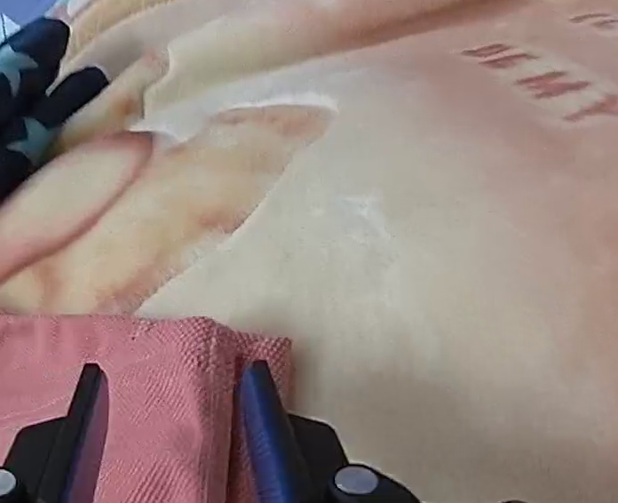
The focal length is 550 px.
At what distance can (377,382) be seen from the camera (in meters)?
0.147

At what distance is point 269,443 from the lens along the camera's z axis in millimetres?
94

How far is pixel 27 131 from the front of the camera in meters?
0.338

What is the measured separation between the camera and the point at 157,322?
0.578ft

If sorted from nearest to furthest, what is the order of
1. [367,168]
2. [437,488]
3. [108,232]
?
1. [437,488]
2. [367,168]
3. [108,232]

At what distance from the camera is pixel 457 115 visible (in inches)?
8.48

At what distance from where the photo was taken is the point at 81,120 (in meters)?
0.358

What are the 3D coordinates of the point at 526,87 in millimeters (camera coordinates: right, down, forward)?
(100, -71, 223)

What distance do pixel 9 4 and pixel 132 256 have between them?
84.5 centimetres

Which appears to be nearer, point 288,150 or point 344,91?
point 288,150

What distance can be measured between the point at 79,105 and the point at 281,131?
0.710 feet

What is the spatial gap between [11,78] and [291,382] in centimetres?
31.5

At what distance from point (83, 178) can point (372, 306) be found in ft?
0.619

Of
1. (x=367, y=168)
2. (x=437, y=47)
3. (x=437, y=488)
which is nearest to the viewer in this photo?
(x=437, y=488)

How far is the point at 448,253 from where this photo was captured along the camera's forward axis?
163 millimetres

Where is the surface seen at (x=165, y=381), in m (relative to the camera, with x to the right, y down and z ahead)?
(-0.043, 0.040, 0.160)

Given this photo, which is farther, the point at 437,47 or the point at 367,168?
the point at 437,47

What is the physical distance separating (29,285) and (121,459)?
11.3 centimetres

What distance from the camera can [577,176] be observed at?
164 millimetres

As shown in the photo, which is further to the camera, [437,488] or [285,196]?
[285,196]

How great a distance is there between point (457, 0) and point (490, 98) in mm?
137

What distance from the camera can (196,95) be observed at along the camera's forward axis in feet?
1.121

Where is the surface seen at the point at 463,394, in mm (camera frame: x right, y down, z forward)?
(42, 36, 135)
